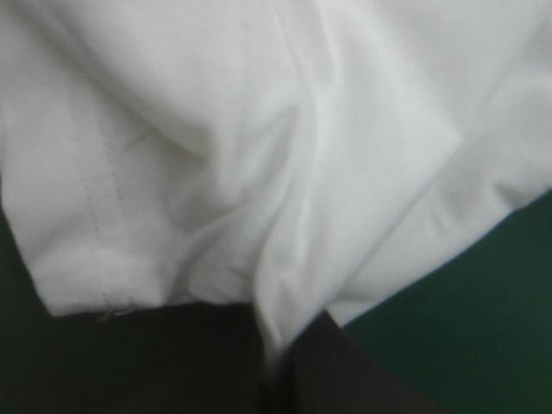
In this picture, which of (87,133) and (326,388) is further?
(87,133)

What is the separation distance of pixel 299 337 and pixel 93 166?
0.187 feet

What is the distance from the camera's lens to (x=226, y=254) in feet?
0.30

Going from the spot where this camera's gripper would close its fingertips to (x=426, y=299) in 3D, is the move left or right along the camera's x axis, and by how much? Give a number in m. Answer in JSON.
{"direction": "right", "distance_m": 0.046}

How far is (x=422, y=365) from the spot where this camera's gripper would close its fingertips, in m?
0.06

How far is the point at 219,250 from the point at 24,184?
0.04 m

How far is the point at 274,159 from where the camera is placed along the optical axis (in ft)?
0.30

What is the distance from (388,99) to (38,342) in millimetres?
106

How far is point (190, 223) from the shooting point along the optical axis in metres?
0.10

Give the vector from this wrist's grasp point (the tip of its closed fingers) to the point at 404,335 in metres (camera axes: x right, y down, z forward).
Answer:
(0.040, 0.015, 0.014)

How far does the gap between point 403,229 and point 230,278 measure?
1.96 inches

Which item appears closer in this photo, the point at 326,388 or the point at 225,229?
the point at 326,388

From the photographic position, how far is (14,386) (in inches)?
4.43

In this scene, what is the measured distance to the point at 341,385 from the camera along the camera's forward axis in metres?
0.07

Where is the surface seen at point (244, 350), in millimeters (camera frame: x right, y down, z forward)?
(-5, 30, 77)

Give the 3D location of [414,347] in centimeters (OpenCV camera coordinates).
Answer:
(4.5, 5.1, 13.6)

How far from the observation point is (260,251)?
92mm

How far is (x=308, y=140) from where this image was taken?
9.3 cm

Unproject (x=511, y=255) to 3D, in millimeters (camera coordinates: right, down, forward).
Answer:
(73, 21, 132)

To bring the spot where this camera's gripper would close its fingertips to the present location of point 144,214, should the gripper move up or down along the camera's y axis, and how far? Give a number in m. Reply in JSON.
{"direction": "up", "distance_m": 0.025}

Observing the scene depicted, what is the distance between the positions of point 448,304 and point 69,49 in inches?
4.90

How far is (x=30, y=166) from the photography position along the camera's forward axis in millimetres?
92

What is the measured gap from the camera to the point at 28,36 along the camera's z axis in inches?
3.45

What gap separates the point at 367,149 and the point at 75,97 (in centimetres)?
6.5
